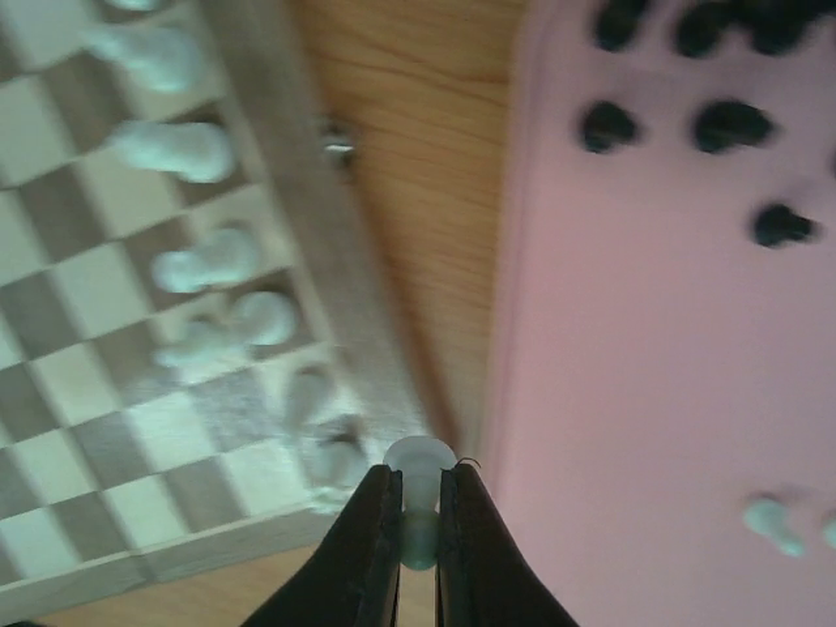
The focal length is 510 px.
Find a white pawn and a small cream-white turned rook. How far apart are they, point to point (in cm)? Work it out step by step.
White pawn: pixel (227, 257), depth ≈ 17.0 cm
Small cream-white turned rook: pixel (192, 150), depth ≈ 15.8 cm
Gap across the image ≈ 3.3 cm
Depth gap = 17.0 − 15.8 = 1.2 cm
Total distance = √(gap across the image² + depth gap²) = √(3.3² + 1.2²) = 3.5 cm
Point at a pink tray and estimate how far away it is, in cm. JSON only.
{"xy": [666, 353], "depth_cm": 20.4}
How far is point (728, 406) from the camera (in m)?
0.208
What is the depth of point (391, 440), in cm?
20.0
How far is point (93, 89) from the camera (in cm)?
17.4
